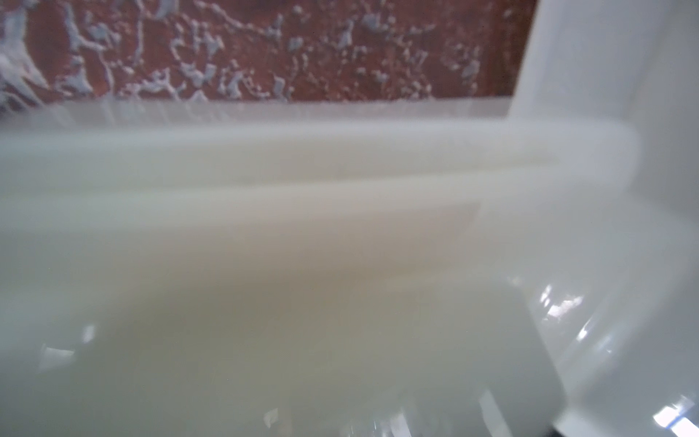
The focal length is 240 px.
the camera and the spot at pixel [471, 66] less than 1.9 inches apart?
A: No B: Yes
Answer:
A: No
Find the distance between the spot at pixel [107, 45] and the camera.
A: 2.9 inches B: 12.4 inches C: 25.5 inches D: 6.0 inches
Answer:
A: 2.9 inches
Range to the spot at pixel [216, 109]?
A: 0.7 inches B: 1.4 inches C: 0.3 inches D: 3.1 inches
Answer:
D: 3.1 inches
